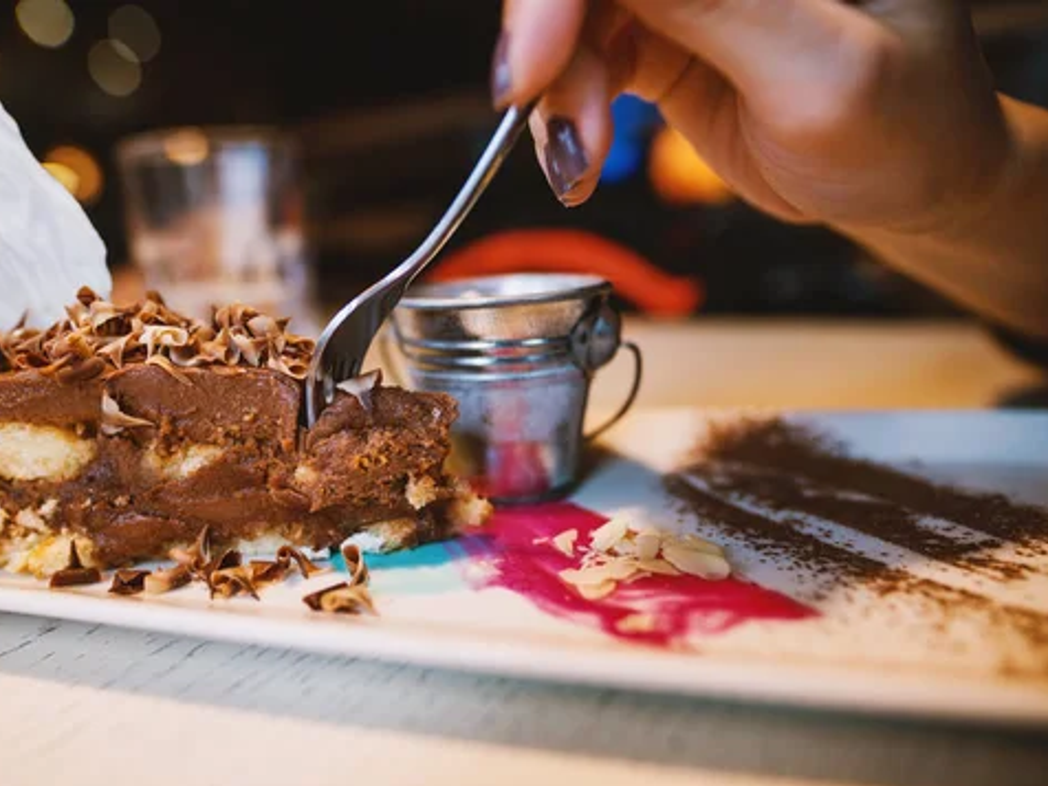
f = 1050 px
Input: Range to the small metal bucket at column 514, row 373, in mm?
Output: 230 mm
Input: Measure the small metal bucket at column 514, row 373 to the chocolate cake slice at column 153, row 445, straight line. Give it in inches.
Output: 3 in
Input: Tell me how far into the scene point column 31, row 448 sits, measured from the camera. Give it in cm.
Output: 22 cm
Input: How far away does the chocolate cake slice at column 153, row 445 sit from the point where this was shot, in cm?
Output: 22 cm
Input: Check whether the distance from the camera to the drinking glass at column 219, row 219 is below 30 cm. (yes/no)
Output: no
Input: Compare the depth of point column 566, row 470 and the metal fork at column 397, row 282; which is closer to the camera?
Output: the metal fork at column 397, row 282
